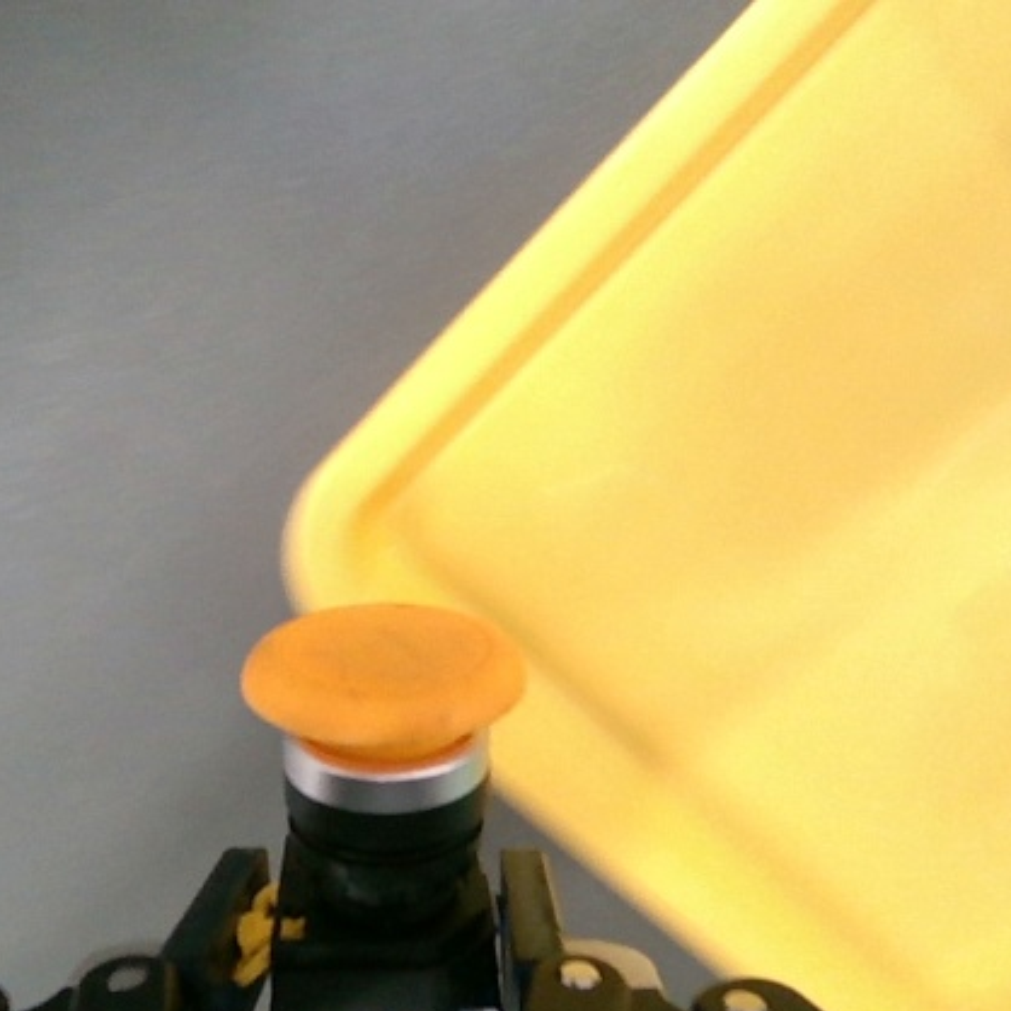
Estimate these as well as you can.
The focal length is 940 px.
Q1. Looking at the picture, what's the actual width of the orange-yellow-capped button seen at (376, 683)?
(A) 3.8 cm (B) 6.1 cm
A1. A

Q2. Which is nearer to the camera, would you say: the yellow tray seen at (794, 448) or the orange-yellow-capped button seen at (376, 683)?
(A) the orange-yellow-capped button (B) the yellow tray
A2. A

